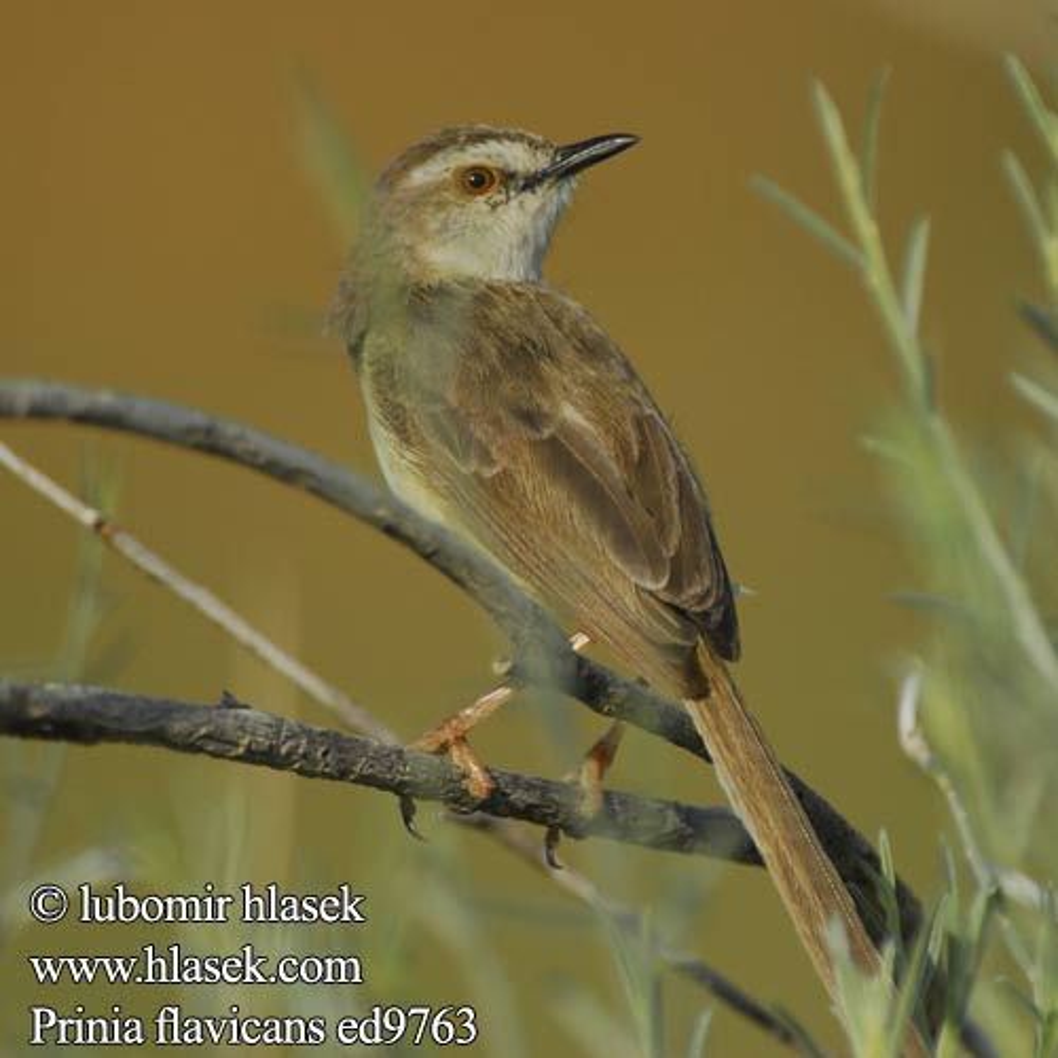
The distance from the spot at pixel (377,864) to the bird at (559,455) is 10 centimeters.
The distance from the spot at pixel (542,221) to the spot at pixel (627,468) is 8 centimeters.
From the viewpoint of this photo, the bird at (559,455) is 31 centimeters away.
Out of the spot at pixel (654,836) and the spot at pixel (627,468), closest to the camera is the spot at pixel (654,836).
For the spot at pixel (542,221) versus the spot at pixel (377,864), the deeper object is the spot at pixel (542,221).
